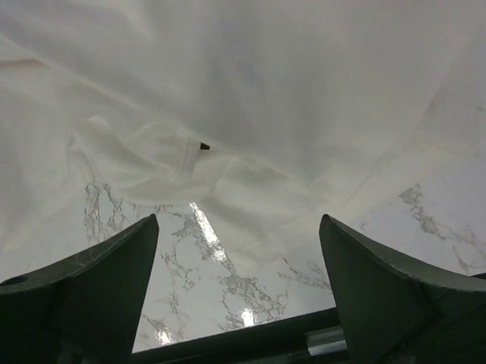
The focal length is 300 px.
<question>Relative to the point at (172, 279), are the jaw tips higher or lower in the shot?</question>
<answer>In the shot, the jaw tips appear higher than the point at (172, 279).</answer>
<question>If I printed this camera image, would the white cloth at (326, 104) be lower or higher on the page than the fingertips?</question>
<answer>The white cloth at (326, 104) is higher in the camera image.</answer>
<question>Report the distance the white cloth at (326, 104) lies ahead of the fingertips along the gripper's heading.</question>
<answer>Approx. 0.103 m.</answer>
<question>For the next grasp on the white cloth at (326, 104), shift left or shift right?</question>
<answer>From what I can see, right.</answer>
